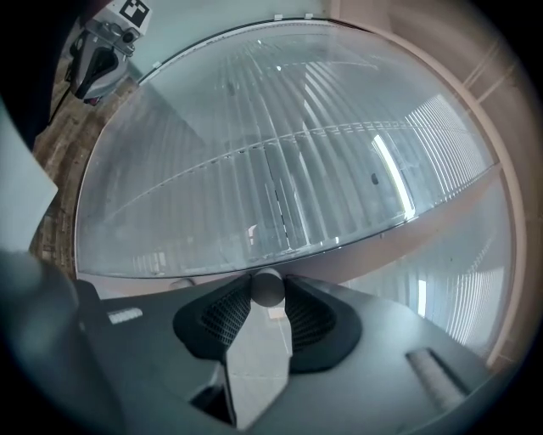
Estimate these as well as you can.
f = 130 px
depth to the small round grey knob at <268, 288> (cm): 10.2
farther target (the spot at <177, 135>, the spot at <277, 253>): spot at <177, 135>
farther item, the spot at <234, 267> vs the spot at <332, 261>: spot at <234, 267>
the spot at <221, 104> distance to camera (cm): 19.5
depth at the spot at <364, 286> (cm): 9.7
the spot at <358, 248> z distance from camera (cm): 10.5
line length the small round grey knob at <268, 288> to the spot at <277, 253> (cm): 3.6
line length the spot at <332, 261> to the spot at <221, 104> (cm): 31.4
